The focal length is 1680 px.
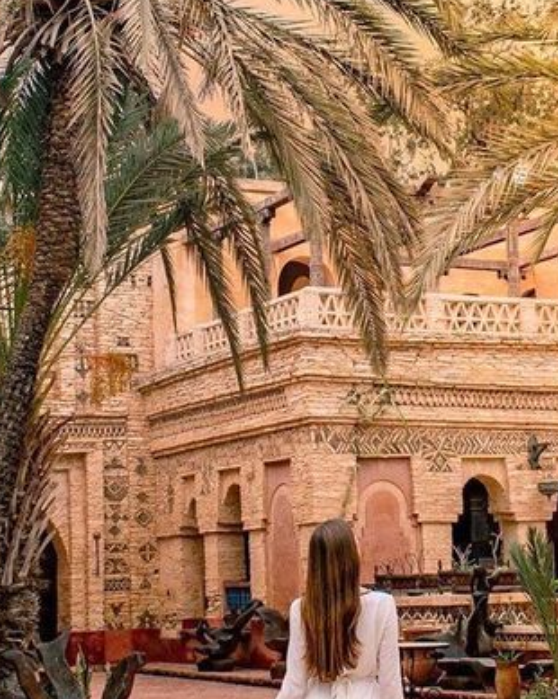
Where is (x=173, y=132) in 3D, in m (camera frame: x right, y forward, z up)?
(-0.93, 15.07, 1.93)

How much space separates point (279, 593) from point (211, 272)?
14.2 metres

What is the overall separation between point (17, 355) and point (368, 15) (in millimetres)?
3848

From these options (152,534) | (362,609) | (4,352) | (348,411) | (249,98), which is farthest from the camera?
(152,534)

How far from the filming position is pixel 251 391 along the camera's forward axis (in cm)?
2932

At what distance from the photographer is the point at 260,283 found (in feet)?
50.3

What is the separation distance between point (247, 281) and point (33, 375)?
3036 millimetres

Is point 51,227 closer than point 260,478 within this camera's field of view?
Yes

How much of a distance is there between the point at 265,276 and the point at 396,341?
1291 cm

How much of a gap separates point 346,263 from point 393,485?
15.1 m

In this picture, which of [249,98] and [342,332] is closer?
[249,98]

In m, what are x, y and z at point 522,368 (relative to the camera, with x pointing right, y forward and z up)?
(4.34, 29.78, -0.34)

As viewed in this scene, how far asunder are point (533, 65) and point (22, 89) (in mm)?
4486

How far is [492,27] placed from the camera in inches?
526

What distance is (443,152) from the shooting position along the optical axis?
1293cm

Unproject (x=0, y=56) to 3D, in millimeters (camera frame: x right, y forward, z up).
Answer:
(-2149, 13180, 2263)

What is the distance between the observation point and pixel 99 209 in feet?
35.9

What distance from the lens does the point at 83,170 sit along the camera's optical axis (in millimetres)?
11342

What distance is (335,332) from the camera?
2797 centimetres

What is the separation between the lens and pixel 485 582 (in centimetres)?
1940

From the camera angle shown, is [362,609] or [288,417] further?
[288,417]

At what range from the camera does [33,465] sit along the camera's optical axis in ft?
48.4

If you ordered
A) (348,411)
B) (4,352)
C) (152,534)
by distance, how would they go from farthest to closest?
1. (152,534)
2. (348,411)
3. (4,352)
